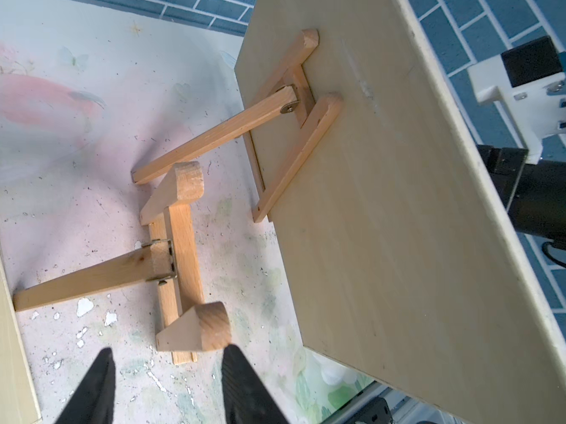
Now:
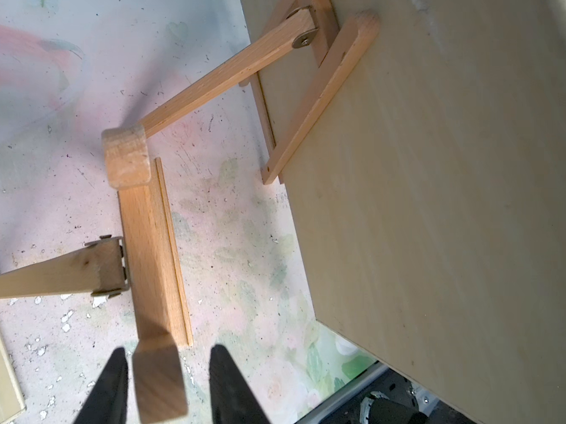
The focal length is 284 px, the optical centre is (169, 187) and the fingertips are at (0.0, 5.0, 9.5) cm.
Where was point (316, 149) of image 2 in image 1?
[299, 193]
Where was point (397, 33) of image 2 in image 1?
[354, 110]
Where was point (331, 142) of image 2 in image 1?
[311, 186]
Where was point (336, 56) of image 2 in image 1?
[313, 122]
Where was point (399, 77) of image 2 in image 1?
[358, 140]
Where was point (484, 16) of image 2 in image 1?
[405, 105]
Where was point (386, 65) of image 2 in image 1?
[349, 132]
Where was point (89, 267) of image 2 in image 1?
[144, 262]
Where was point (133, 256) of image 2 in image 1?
[179, 253]
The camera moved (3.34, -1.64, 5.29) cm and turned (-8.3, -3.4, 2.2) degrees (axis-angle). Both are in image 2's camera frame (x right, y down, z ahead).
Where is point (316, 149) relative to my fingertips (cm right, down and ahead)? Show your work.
In image 1: (299, 193)
Lens distortion: small
Without the rotation = (299, 193) rotated by (8.3, 3.4, -2.2) degrees = (321, 146)
Shift in x = 321 − 316 = 5 px, too small to triangulate
Depth ≈ 29.3 cm
Right of the camera ≈ 15.2 cm
Down from the camera ≈ -3.7 cm
From the fingertips = (right, down, depth) − fingertips = (15.2, -3.7, 29.3) − (0.0, 5.0, 9.5) = (15.2, -8.7, 19.8) cm
Is that point where the fingertips would close? no
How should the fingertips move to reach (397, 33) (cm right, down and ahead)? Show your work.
In image 1: (354, 110)
Lens distortion: small, but non-square pixels can throw off triangulation
Depth ≈ 17.3 cm
Right of the camera ≈ 13.9 cm
Down from the camera ≈ -8.9 cm
From the fingertips = (right, down, depth) − fingertips = (13.9, -8.9, 17.3) − (0.0, 5.0, 9.5) = (13.9, -13.9, 7.8) cm
Is that point where the fingertips would close? no
